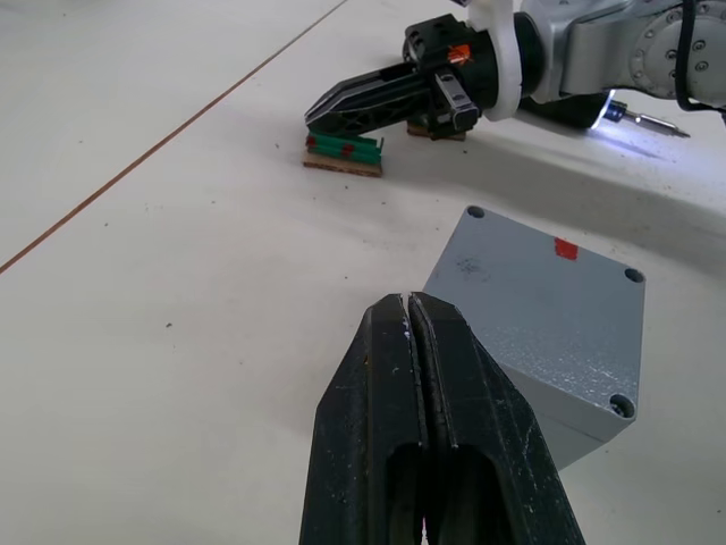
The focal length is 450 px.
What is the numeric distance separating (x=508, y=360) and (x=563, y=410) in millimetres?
25

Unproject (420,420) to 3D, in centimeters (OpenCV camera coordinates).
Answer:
(0.8, 2.1, 6.2)

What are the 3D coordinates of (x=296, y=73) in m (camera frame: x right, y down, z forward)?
(-0.055, -0.160, 0.358)

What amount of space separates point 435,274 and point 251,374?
0.086 m

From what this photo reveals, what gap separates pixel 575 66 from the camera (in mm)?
266

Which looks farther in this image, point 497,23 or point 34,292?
point 497,23

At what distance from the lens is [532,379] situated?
139 millimetres

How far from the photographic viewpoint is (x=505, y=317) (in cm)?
15.3

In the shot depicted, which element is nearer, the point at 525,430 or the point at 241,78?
the point at 525,430

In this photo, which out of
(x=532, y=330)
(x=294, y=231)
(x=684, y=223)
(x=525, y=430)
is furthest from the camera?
(x=684, y=223)

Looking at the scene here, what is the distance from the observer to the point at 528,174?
1.013ft

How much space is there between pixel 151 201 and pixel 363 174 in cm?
12.4

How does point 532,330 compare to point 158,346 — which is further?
point 158,346

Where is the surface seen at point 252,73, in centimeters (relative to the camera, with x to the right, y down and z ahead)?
(-8.9, -15.7, 35.1)

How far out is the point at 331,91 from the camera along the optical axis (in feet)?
0.910

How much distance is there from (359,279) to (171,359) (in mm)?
93

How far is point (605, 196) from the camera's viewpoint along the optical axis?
12.05 inches

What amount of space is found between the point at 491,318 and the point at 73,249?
19.6 centimetres

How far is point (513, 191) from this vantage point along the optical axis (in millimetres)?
293

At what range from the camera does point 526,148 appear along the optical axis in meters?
0.333

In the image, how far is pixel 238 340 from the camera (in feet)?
0.632

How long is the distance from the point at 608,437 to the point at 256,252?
0.561ft

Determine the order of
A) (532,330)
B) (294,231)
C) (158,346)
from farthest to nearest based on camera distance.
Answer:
(294,231) > (158,346) > (532,330)
